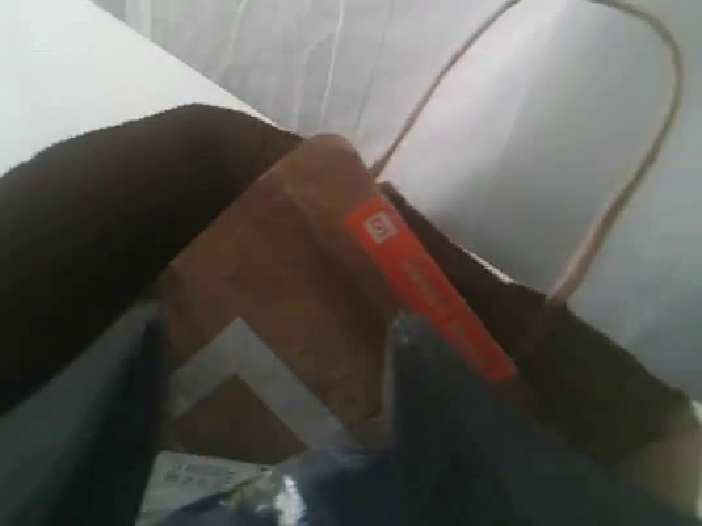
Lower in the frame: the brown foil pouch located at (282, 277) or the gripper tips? In the frame, the gripper tips appear lower than the brown foil pouch located at (282, 277).
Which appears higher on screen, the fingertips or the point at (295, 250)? The point at (295, 250) is higher in the image.
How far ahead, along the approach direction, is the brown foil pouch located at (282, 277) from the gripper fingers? About 7 cm along the axis.
